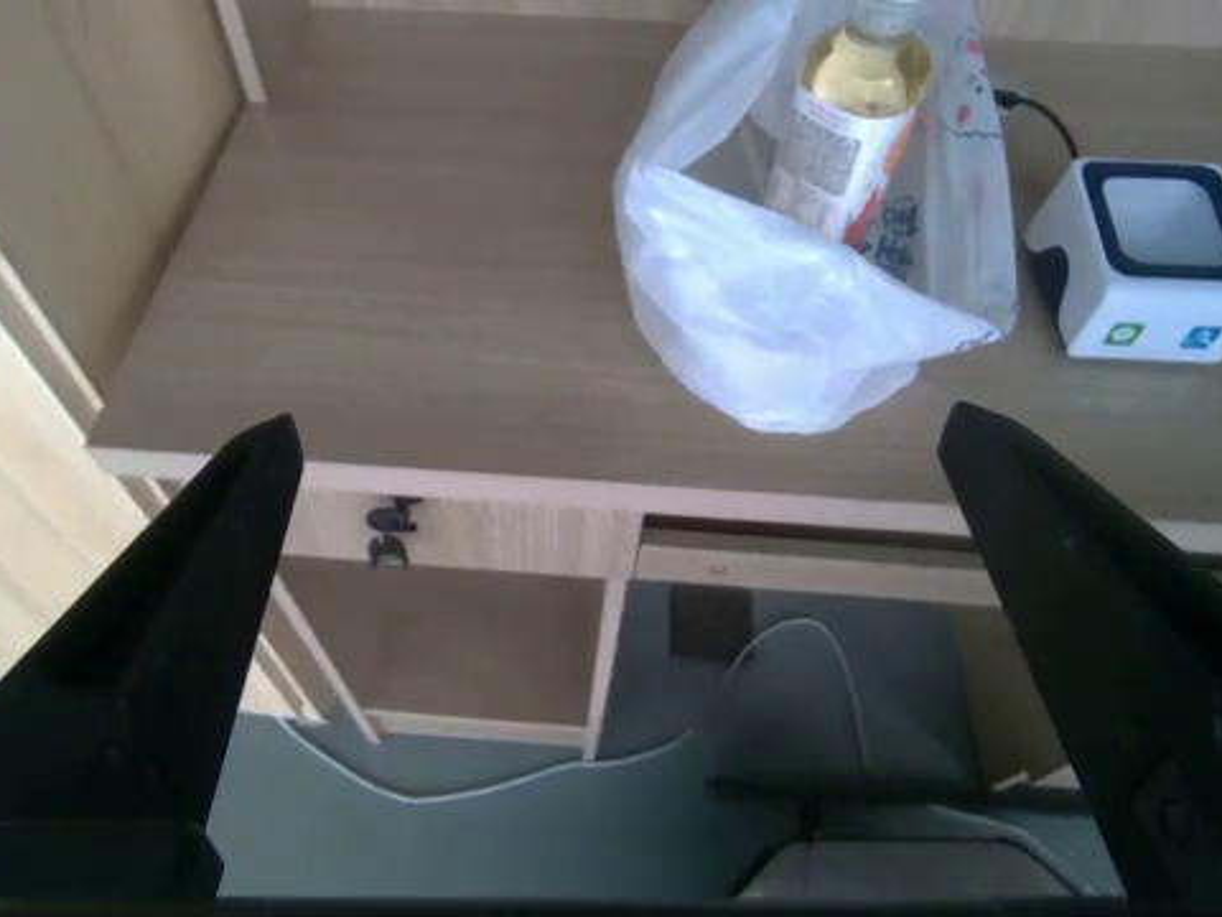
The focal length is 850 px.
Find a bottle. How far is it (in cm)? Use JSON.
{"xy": [864, 80], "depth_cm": 44.5}
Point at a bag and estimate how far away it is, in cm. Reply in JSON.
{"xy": [790, 327], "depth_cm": 42.0}
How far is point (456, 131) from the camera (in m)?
0.646
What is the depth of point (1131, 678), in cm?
9.0
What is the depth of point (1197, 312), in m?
0.486
